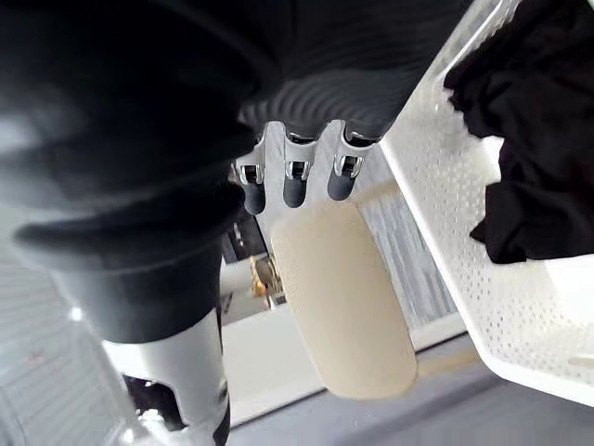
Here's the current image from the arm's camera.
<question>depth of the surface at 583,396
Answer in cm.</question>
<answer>About 26.8cm.</answer>
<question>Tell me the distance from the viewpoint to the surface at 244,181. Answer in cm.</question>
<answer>Looks like 16.0cm.</answer>
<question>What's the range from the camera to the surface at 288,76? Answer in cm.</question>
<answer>Roughly 7.9cm from the viewpoint.</answer>
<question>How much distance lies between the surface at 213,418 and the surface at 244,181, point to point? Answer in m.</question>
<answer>They're about 0.114m apart.</answer>
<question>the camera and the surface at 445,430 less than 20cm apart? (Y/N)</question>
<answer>N</answer>
